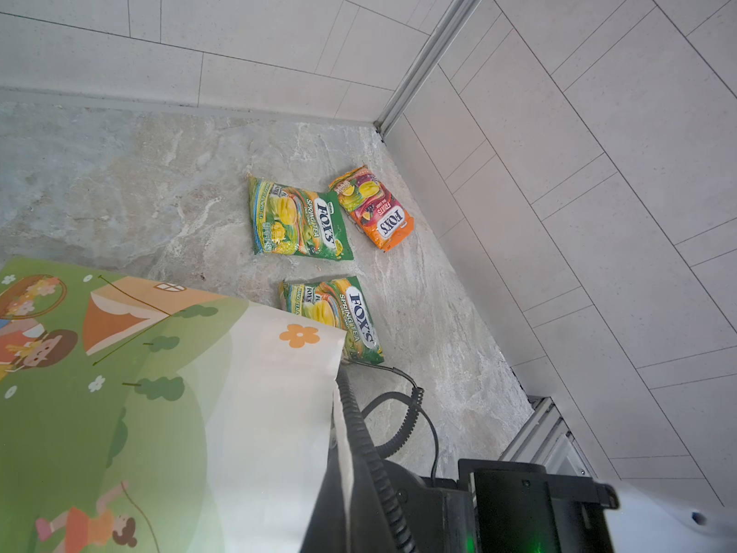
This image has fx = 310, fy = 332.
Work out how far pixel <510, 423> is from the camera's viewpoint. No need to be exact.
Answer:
586 mm
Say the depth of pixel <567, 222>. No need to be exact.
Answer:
589 mm
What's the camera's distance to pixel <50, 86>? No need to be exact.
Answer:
379 mm
